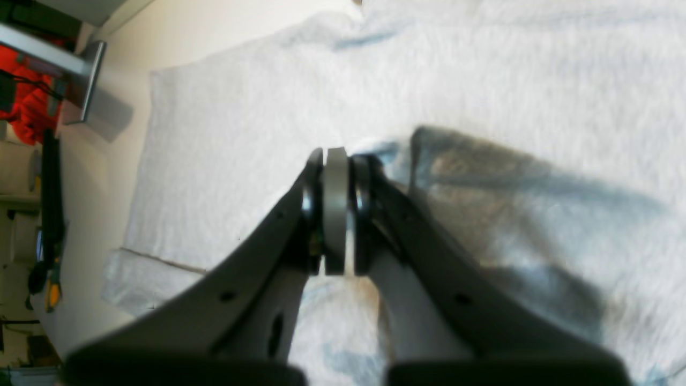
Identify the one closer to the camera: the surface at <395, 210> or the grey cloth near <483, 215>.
the surface at <395, 210>
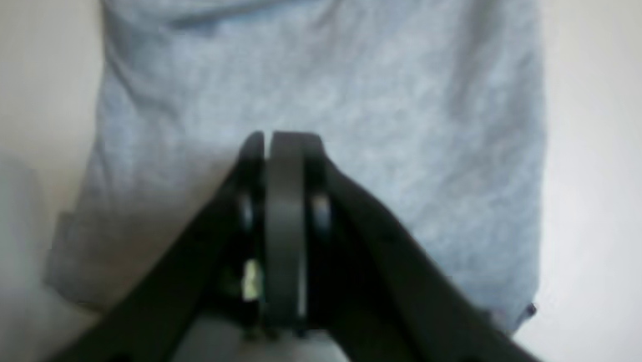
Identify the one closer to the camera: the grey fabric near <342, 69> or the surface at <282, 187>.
the surface at <282, 187>
